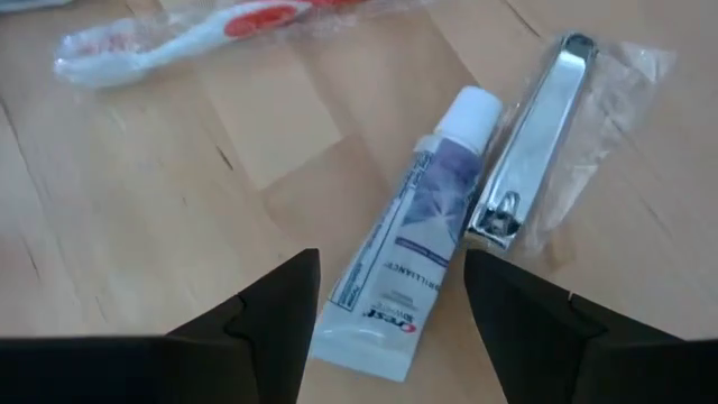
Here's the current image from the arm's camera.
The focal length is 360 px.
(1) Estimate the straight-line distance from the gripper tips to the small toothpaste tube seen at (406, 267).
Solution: 0.006 m
